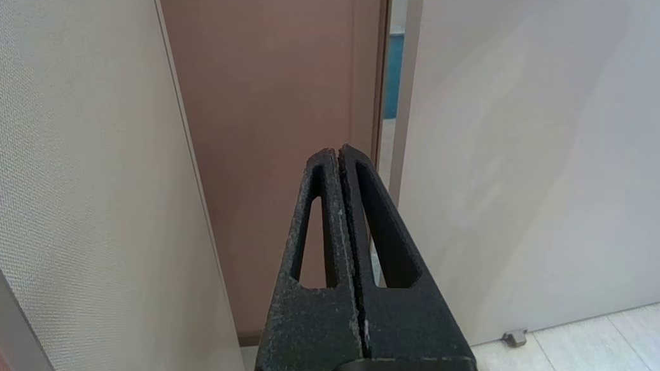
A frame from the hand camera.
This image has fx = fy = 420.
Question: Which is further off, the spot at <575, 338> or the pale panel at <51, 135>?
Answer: spot at <575, 338>

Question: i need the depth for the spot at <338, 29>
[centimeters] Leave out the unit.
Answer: 63.5

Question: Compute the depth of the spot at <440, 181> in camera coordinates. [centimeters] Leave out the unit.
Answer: 67.0

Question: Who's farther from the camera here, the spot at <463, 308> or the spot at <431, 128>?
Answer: spot at <463, 308>

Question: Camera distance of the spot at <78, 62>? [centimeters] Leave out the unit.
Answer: 25.4

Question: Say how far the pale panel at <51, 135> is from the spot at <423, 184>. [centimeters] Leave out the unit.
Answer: 54.2

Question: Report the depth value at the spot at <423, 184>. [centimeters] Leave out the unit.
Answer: 66.7

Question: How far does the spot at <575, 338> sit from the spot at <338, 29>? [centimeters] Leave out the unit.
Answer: 87.8

